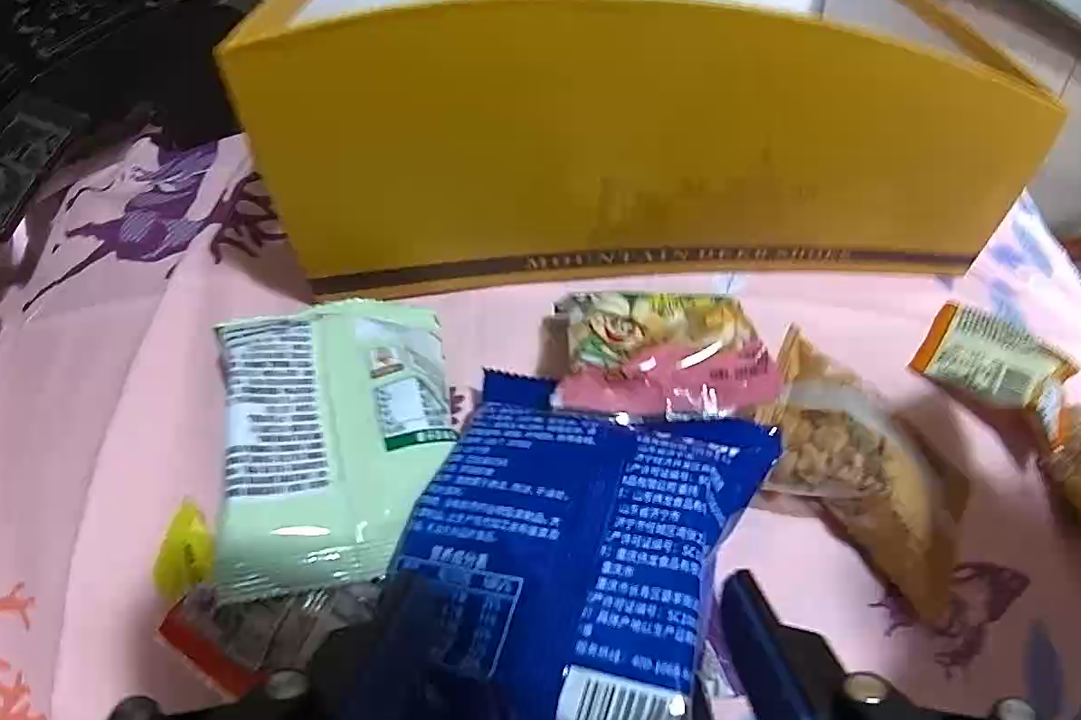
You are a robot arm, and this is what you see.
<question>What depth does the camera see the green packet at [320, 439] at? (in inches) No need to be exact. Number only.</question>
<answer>6</answer>
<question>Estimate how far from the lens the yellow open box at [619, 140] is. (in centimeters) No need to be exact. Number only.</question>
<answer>16</answer>
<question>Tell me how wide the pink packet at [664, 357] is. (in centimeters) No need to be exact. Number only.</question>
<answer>6</answer>
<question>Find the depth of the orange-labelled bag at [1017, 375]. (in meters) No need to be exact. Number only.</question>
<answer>0.18</answer>
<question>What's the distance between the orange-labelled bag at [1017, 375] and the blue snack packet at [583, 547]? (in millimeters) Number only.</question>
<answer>202</answer>
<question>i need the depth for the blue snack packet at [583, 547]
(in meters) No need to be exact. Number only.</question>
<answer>0.12</answer>
